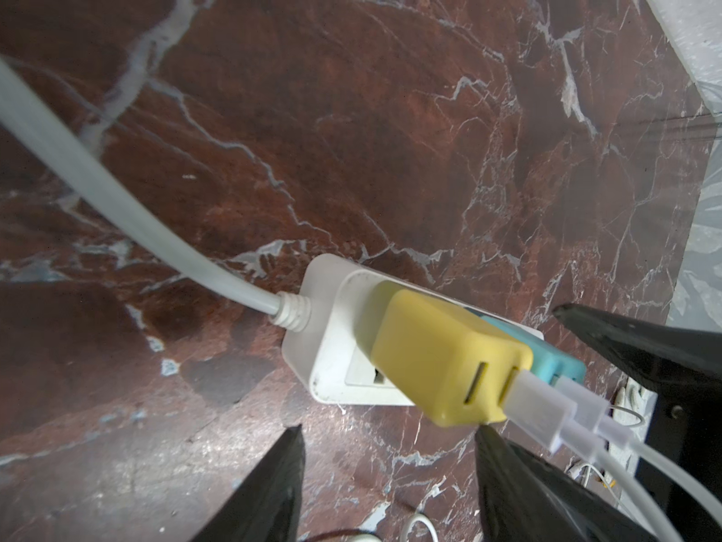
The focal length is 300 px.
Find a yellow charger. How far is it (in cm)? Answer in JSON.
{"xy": [452, 360], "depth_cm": 7.8}
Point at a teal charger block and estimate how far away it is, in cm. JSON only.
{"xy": [554, 364], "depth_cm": 11.0}
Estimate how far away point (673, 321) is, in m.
0.56
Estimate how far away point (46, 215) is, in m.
0.08
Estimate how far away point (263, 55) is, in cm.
10.6
